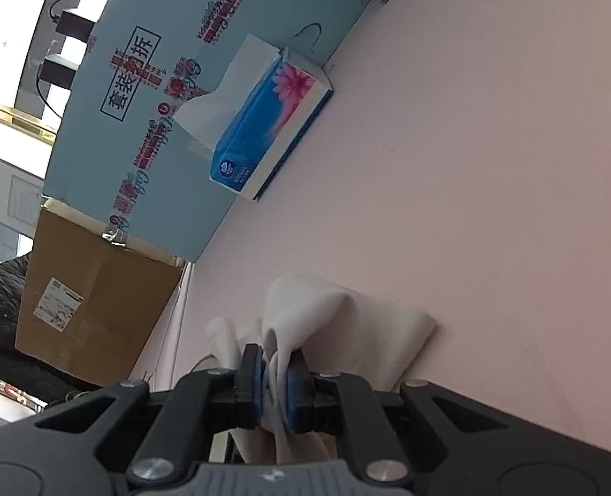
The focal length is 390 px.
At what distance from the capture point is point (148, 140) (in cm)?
49.0

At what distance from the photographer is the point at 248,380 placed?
0.319 feet

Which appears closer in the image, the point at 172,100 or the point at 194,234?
the point at 172,100

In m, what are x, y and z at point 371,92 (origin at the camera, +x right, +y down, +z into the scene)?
(0.054, -0.123, 0.297)

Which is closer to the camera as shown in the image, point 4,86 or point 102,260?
point 102,260

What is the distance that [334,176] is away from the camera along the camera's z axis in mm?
295

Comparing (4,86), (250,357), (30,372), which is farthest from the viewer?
(4,86)

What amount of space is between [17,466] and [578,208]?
0.161m

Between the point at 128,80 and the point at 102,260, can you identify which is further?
the point at 102,260

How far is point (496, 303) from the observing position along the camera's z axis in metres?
0.129

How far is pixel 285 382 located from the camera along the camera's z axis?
109 millimetres

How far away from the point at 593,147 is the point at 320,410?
0.414 feet

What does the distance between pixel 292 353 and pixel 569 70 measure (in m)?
0.160

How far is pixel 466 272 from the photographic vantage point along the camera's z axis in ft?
0.485

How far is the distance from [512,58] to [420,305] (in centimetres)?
13.2

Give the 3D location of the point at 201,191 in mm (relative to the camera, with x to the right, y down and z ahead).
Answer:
(-146, -81, 545)

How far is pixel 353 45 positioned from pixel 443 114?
238 millimetres

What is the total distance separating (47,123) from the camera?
2.241 meters

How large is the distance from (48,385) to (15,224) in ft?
4.757

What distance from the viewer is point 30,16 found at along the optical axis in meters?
2.660

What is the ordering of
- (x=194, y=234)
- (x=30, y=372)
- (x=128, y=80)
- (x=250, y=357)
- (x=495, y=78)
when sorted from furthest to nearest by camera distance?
(x=30, y=372) > (x=194, y=234) > (x=128, y=80) > (x=495, y=78) > (x=250, y=357)

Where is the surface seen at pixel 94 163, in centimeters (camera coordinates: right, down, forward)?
(-29.7, -12.3, 50.1)

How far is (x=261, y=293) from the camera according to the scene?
1.062 feet
